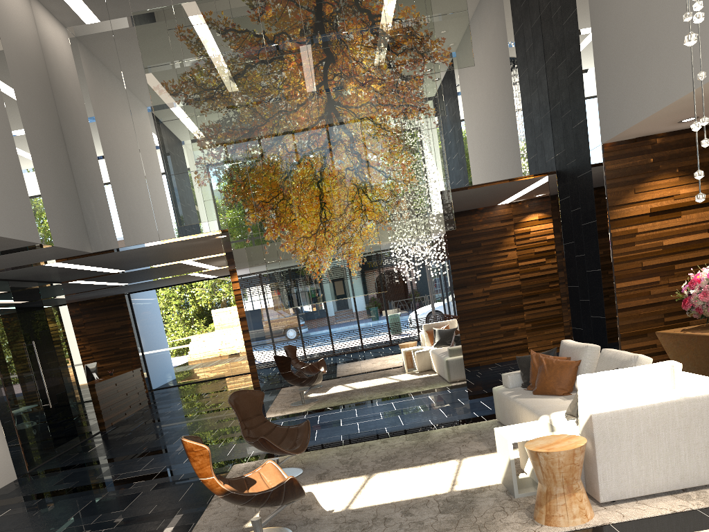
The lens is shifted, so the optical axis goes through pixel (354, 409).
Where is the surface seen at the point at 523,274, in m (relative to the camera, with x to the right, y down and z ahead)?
(3.08, -2.45, 10.87)

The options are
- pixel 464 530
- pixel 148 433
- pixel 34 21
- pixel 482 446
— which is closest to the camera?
pixel 464 530

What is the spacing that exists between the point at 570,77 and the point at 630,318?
2.87m

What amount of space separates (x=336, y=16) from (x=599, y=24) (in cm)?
275

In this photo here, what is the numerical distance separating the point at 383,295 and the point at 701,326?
375 cm

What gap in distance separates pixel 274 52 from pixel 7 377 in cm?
570

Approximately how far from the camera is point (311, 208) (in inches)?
271

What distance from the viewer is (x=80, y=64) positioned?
738 centimetres

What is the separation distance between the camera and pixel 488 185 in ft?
26.3

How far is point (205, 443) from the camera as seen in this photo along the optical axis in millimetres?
8491

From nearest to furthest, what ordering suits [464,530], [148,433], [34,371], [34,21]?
[464,530] < [34,21] < [34,371] < [148,433]

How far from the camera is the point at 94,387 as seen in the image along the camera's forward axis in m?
11.4

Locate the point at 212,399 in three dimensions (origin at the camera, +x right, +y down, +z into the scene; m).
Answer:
(-3.11, -0.22, 13.07)

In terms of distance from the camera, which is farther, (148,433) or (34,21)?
(148,433)

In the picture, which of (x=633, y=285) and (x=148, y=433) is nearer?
(x=633, y=285)

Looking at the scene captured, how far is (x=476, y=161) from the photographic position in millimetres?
7706

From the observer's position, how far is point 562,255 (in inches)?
317

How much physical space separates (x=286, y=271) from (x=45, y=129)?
10.9 feet

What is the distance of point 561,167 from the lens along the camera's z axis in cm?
756

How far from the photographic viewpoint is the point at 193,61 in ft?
21.6

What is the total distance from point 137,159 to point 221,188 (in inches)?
63.7

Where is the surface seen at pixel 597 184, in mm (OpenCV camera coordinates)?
(2715, -2508, 6660)

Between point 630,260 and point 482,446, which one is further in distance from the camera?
point 630,260
